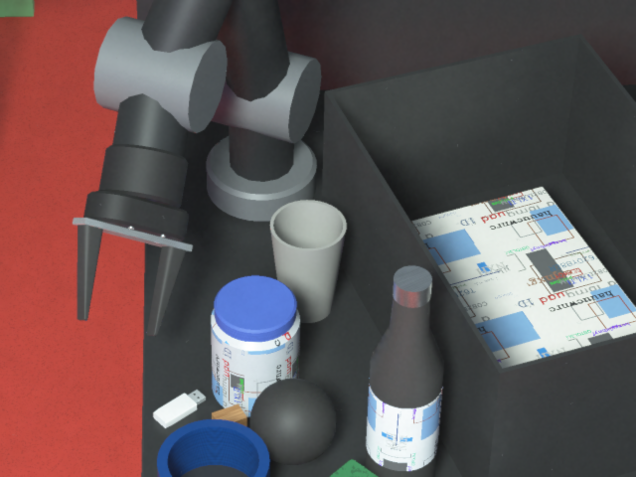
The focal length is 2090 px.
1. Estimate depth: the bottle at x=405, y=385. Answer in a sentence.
The bottle at x=405, y=385 is at a depth of 1.67 m.
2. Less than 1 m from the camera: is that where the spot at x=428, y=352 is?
no
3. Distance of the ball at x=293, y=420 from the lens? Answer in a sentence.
Looking through the camera, the ball at x=293, y=420 is about 1.74 m away.
